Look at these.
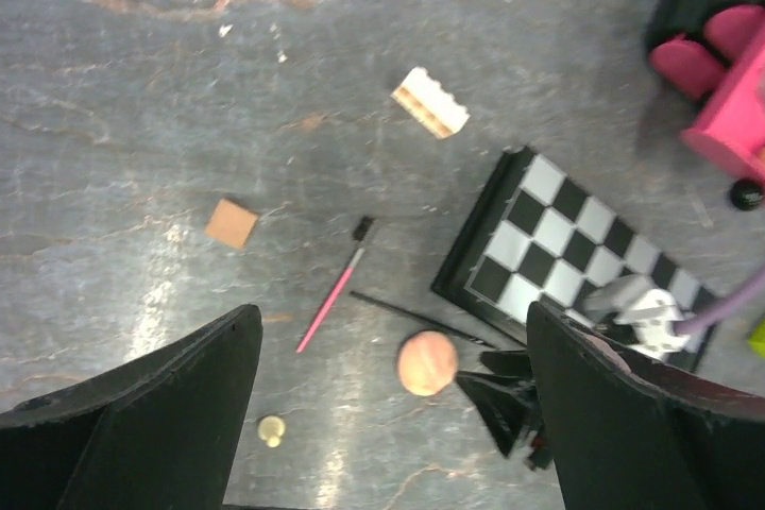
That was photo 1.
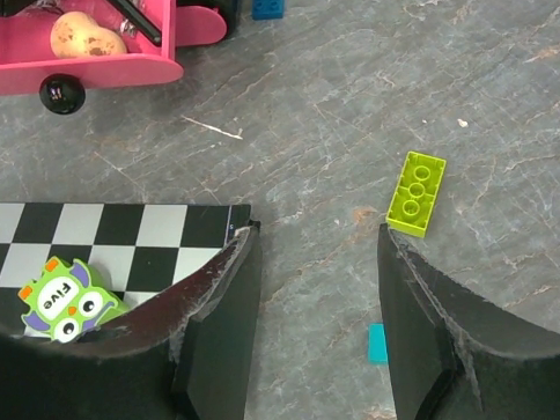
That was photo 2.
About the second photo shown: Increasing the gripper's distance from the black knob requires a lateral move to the right.
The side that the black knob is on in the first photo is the right.
